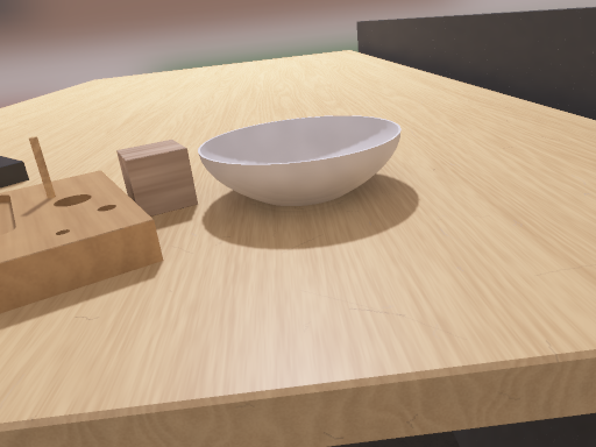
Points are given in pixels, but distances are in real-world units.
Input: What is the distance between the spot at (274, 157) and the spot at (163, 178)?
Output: 11 cm
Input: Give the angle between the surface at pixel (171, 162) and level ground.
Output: 90 deg
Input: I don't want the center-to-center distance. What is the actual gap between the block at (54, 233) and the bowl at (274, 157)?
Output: 5 cm
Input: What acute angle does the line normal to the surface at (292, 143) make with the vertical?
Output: 49 deg
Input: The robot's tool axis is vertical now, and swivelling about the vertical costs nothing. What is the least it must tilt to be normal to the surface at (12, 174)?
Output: 90 deg
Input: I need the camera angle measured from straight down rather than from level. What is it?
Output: 68 deg
